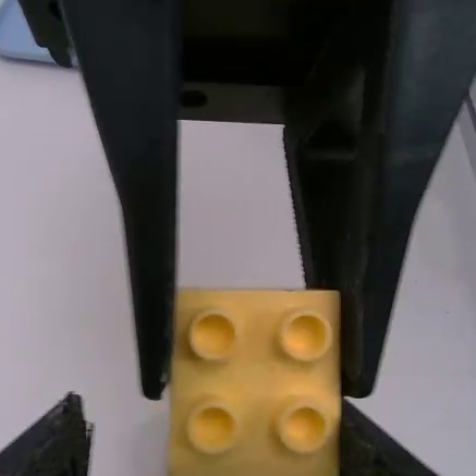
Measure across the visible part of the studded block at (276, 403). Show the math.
Physical size ≈ 3.2 cm
Edges: (170, 402), (341, 405)
Size in the image = √((341 - 170)² + (405 - 402)²) = 171 px
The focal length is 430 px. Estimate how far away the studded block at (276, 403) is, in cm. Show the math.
Depth = focal length · physical size / size in the image = 430 · 3.2 / 171 = 8.0 cm
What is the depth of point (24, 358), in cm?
28.3
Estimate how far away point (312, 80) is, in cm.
10.8
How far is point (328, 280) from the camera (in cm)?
9.7
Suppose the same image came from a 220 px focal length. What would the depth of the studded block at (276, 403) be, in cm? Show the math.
Depth = focal length · physical size / size in the image = 220 · 3.2 / 171 = 4.1 cm
